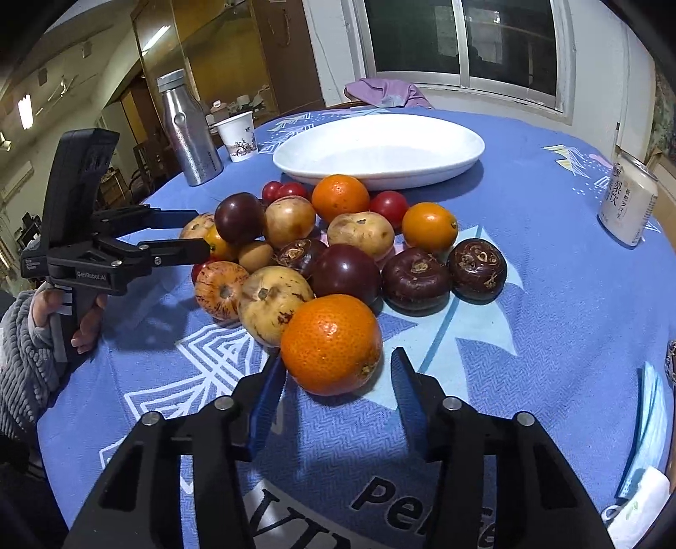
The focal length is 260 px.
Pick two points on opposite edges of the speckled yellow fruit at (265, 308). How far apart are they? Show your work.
Real size ≈ 4.2 cm
Edge pixels: (248, 332), (293, 269)
Size in pixels = √((293 - 248)² + (332 - 269)²) = 77 px
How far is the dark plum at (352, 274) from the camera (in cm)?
14.0
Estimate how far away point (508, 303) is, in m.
0.14
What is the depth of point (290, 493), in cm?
9.0
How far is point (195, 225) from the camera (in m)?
0.21
